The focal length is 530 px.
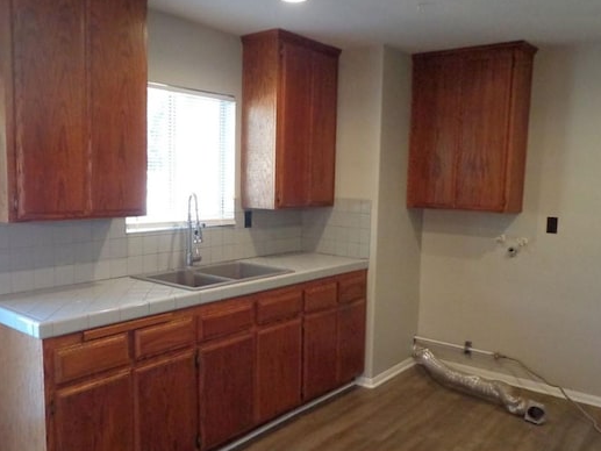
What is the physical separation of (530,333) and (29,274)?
3365mm

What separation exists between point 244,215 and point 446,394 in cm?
193

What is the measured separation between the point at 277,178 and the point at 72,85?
1.50 m

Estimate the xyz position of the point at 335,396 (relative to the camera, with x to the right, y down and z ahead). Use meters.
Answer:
(0.24, 1.20, 3.68)

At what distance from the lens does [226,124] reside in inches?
140

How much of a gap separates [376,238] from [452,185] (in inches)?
27.8

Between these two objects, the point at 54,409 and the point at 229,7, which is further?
the point at 229,7

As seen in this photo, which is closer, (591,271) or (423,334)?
(591,271)

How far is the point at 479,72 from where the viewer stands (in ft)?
12.4

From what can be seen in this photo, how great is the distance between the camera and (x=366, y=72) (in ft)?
12.5

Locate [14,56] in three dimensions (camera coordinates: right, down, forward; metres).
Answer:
(-1.18, -0.70, 2.13)

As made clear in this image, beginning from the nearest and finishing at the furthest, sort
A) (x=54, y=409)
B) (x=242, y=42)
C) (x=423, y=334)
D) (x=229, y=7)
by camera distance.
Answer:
(x=54, y=409) → (x=229, y=7) → (x=242, y=42) → (x=423, y=334)

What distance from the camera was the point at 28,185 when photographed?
2206 mm

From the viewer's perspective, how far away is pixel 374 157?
380 centimetres

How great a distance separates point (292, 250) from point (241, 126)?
108 centimetres

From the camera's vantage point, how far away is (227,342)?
2.79m

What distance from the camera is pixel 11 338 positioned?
2.15m

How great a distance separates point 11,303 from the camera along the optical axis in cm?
226

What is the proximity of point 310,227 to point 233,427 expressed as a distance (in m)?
1.78

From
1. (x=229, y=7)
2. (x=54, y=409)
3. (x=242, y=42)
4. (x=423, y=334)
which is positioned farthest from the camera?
(x=423, y=334)

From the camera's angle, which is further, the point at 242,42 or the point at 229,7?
the point at 242,42

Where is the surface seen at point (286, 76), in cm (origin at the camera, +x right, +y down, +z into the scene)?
(-9, -98, 348)

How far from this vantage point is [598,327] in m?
3.67
